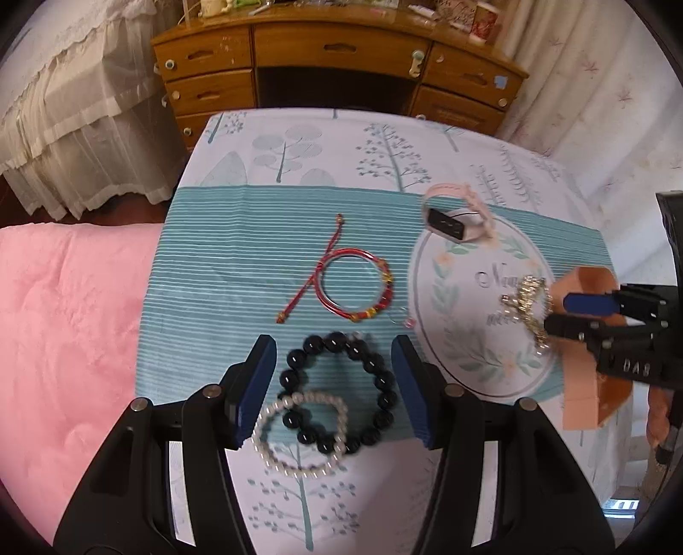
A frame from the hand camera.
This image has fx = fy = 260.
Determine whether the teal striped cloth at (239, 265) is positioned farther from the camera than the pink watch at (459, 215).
nope
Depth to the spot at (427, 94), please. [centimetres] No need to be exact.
Looks like 65 cm.
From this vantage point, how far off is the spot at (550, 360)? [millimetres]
I'd say 193 mm.
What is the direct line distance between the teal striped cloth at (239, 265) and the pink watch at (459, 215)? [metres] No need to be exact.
Approximately 0.23 m.
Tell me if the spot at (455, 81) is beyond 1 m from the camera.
nope
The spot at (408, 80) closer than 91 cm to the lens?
yep
